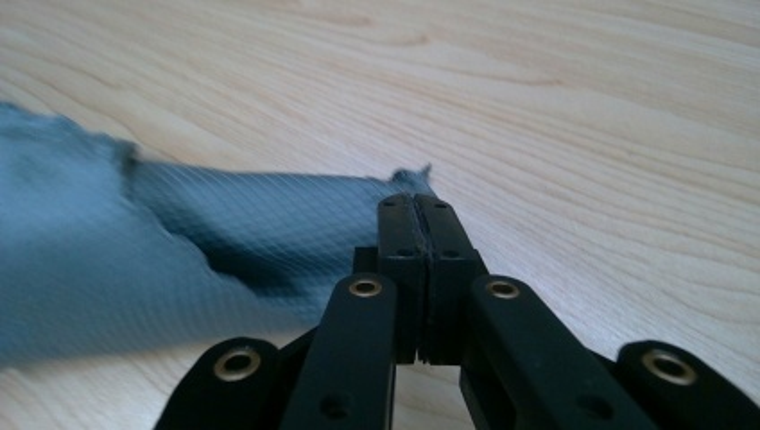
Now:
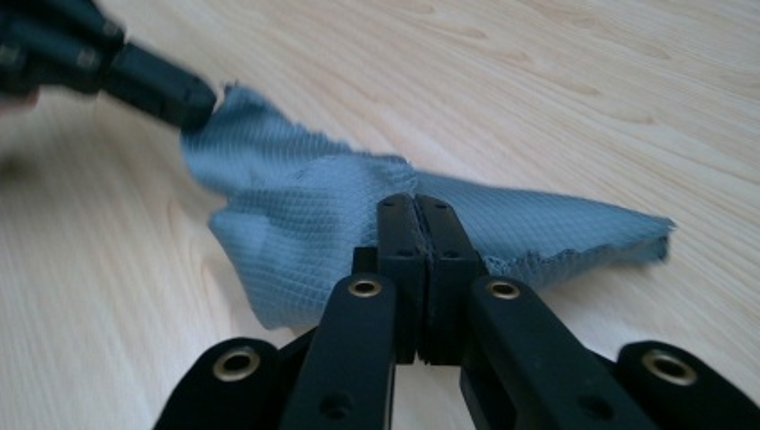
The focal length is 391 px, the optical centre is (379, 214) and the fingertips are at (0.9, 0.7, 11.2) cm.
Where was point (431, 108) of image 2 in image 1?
[182, 81]
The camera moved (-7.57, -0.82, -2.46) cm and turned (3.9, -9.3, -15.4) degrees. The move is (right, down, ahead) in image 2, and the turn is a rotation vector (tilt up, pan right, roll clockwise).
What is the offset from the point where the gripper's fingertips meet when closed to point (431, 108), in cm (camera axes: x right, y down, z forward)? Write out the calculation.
In image 1: (182, 81)
Lens distortion: small
With the camera's turn undone = (182, 81) rotated by (-3.9, 9.3, 15.4) degrees = (294, 81)
Disparity in x = 294 - 431 = -137 px
Pixels from centre = 294 - 379 = -85 px
Depth = (focal length · move right - pixels from centre · move ahead) / disparity = (391 · (-7.57) - (-85) · (-2.46)) / (-137) = (-2959.87 - 209.1) / (-137) = -3168.97 / (-137) = 23.1 cm
Right of the camera = (x - centre x) · depth / focal length = (431 - 379) · 23.1 / 391 = 3.1 cm
Down from the camera = (y - centre y) · depth / focal length = (108 - 214) · 23.1 / 391 = -6.3 cm
Offset = (right, down, depth) - fingertips = (3.1, -6.3, 23.1) - (0.9, 0.7, 11.2) = (2.2, -7.0, 11.9) cm
Between the fingers? no
